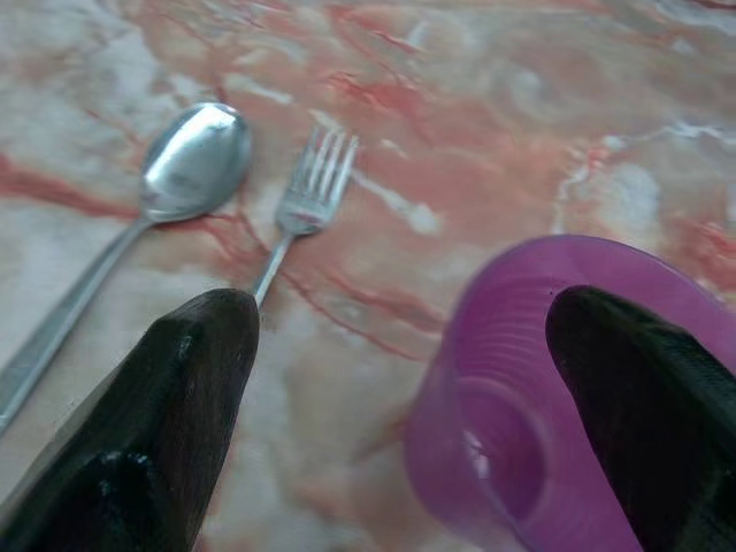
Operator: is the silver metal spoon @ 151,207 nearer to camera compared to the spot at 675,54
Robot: Yep.
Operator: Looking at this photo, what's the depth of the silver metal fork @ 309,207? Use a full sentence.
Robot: From the viewpoint of this photo, the silver metal fork @ 309,207 is 20.5 centimetres away.
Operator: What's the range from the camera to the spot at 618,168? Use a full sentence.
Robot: Looking through the camera, the spot at 618,168 is about 26.0 centimetres away.
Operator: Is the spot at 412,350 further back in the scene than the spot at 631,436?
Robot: Yep.
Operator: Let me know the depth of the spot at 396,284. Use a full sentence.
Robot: From the viewpoint of this photo, the spot at 396,284 is 19.5 centimetres away.
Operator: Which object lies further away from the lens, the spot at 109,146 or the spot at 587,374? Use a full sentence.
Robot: Between the spot at 109,146 and the spot at 587,374, the more distant from the lens is the spot at 109,146.
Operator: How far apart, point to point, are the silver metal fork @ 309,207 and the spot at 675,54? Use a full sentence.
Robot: The Euclidean distance from the silver metal fork @ 309,207 to the spot at 675,54 measures 31.0 centimetres.
